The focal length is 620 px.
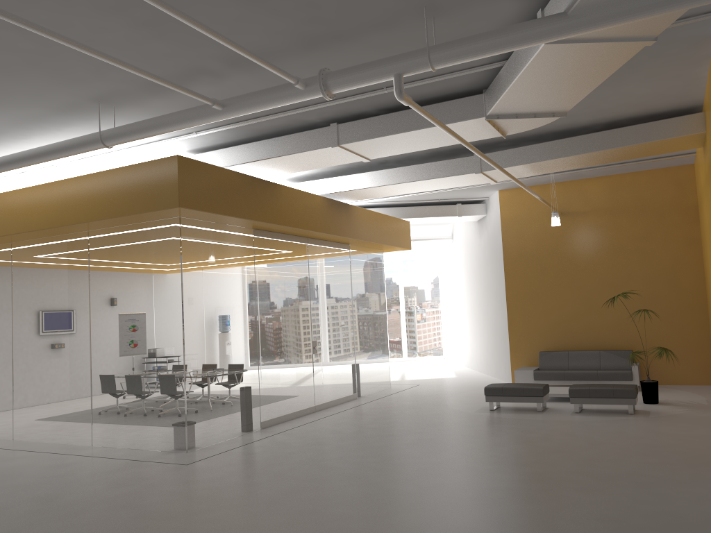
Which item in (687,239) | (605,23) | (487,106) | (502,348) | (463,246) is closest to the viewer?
(605,23)

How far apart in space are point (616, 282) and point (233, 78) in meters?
9.66

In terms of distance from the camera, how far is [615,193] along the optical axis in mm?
13271

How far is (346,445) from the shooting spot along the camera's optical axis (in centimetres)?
840

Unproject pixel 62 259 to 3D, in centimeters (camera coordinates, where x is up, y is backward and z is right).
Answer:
(10, -979, -465)

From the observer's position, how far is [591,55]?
5.81 meters

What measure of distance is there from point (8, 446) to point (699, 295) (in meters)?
12.9

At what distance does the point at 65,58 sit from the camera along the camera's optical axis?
6.21 m

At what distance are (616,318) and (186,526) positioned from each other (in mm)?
10532

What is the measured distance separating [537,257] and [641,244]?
85.1 inches

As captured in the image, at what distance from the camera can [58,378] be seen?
31.9 feet

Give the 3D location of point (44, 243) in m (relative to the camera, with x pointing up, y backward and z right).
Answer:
(0.37, -10.01, -5.06)

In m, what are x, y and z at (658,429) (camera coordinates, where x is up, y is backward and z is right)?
(-2.23, -8.44, 4.16)

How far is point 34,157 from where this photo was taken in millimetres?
7973

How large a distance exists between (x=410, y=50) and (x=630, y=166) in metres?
7.92

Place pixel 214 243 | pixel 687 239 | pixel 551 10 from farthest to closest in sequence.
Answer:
pixel 687 239 > pixel 214 243 > pixel 551 10

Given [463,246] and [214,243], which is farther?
[463,246]

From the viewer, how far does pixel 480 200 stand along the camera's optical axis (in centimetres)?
1573

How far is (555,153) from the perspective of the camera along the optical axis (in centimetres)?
962

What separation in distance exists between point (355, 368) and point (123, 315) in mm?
5452

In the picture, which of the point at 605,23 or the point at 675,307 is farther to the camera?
the point at 675,307

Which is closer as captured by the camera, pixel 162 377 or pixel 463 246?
pixel 162 377

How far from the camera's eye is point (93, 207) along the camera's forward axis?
875cm
